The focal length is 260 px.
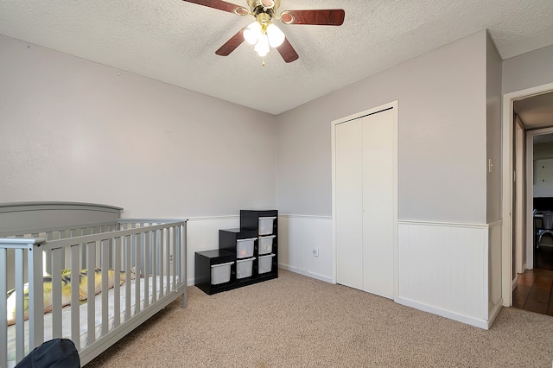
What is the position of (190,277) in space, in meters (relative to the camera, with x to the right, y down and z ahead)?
(-1.02, 1.12, 3.13)

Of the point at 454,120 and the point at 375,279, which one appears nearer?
the point at 454,120

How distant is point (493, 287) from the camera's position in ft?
7.25

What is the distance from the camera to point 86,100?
2488mm

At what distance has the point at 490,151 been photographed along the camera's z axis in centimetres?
216

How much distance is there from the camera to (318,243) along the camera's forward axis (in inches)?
133

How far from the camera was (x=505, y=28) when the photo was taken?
202 centimetres

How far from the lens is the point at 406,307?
2408 millimetres

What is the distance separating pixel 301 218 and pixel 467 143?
2.08 meters

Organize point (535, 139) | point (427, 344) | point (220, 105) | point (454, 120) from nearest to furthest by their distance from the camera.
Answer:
point (427, 344) → point (454, 120) → point (220, 105) → point (535, 139)

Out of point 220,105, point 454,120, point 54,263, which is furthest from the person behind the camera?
point 220,105

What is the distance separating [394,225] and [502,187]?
3.38 ft

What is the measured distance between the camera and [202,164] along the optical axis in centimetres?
331

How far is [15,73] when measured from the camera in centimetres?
215

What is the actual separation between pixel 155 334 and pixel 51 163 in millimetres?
1714

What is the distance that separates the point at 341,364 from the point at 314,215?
2.00 metres

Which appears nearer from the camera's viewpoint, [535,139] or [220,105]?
[220,105]

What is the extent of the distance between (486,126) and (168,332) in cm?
294

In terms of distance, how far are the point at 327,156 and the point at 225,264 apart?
1.78 m

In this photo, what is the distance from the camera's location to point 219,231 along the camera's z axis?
338 centimetres

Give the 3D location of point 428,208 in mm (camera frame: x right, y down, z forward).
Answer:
(1366, 222, 2365)

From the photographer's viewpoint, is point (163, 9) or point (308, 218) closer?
point (163, 9)

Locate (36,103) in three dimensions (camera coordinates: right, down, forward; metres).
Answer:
(-2.04, -0.69, 2.24)
